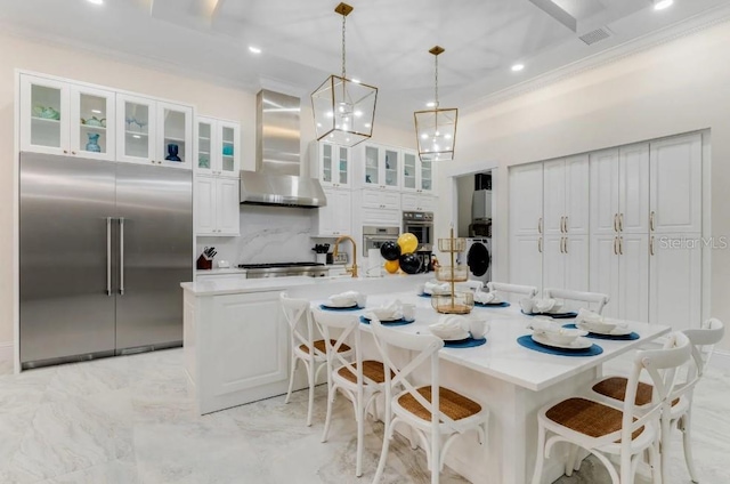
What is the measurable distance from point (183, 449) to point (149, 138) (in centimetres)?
316

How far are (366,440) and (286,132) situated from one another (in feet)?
13.2

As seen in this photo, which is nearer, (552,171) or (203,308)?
(203,308)

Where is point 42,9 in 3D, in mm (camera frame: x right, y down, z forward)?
(-2884, -2078, 3330)

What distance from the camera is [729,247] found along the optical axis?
3.36 m

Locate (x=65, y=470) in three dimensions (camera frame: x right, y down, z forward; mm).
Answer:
(-1537, 1174, 1910)

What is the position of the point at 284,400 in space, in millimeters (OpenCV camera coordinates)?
(-591, 1161, 2734)

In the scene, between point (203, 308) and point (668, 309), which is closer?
point (203, 308)

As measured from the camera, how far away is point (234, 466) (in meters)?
1.95

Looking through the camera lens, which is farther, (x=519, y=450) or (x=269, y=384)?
(x=269, y=384)

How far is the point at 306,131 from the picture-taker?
5.58m

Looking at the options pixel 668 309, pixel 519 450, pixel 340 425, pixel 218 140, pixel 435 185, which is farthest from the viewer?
pixel 435 185

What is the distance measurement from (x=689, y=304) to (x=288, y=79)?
5089mm

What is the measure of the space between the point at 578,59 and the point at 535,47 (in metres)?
0.77

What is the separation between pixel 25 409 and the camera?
8.52ft

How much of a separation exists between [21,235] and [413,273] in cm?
353

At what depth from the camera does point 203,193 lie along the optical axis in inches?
174

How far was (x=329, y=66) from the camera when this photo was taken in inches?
169

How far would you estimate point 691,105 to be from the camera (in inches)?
141

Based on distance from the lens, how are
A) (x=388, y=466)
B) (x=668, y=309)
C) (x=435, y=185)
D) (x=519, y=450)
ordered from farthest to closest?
(x=435, y=185), (x=668, y=309), (x=388, y=466), (x=519, y=450)

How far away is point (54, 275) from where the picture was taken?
3.43m

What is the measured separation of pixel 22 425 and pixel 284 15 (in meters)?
3.59

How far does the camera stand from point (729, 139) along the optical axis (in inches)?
132
